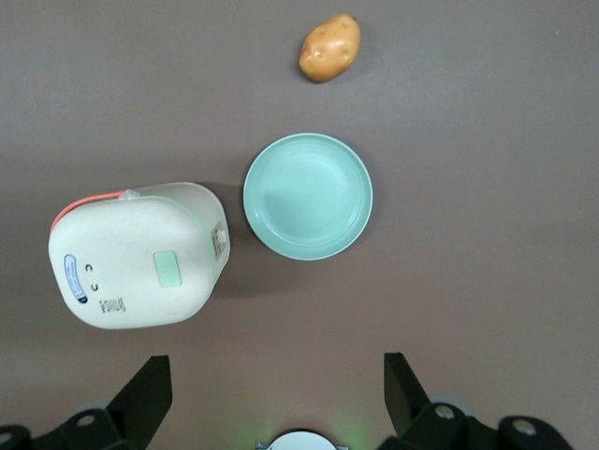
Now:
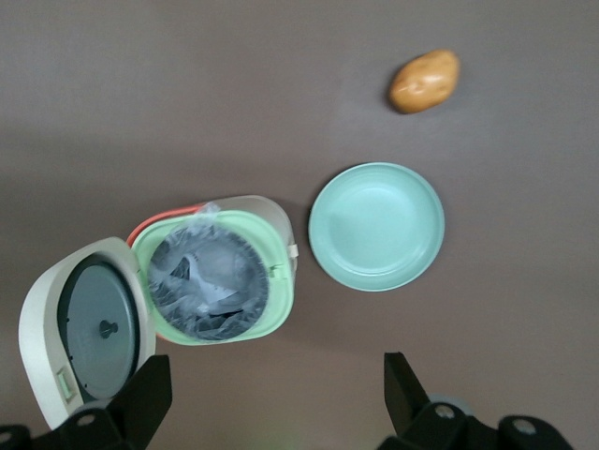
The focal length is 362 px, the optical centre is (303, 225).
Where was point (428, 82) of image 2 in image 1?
[329, 47]
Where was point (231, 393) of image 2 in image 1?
[200, 374]
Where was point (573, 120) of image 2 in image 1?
[483, 68]
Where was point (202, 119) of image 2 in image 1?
[126, 114]
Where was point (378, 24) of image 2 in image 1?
out of view
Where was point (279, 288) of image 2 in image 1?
[201, 263]
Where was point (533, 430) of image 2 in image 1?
on the gripper
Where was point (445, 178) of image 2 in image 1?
[369, 141]
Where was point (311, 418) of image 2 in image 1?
[279, 389]
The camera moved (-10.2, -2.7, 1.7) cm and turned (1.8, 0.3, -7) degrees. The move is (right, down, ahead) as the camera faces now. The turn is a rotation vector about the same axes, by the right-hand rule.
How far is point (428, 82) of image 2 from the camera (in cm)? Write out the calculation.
In image 1: (329, 47)
Lens distortion: small
With the camera's turn undone = (329, 47) rotated by (-1.8, -0.3, 7) degrees = (347, 65)
Parallax in x = 347 - 428 = -81 px
Pixels from centre = 347 - 303 = 44 px
Depth = (focal length × move right - pixels from centre × move ahead) / parallax = (362 × (-10.2) - 44 × 1.7) / (-81) = (-3692.4 - 74.8) / (-81) = -3767.2 / (-81) = 46.5 cm
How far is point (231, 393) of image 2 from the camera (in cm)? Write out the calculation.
In image 1: (200, 374)
Lens distortion: small
With the camera's turn undone = (200, 374) rotated by (-1.8, -0.3, 7) degrees = (178, 374)
Parallax in x = 178 - 231 = -53 px
Pixels from centre = 178 - 303 = -125 px
Depth = (focal length × move right - pixels from centre × move ahead) / parallax = (362 × (-10.2) - (-125) × 1.7) / (-53) = (-3692.4 - (-212.5)) / (-53) = -3479.9 / (-53) = 65.7 cm
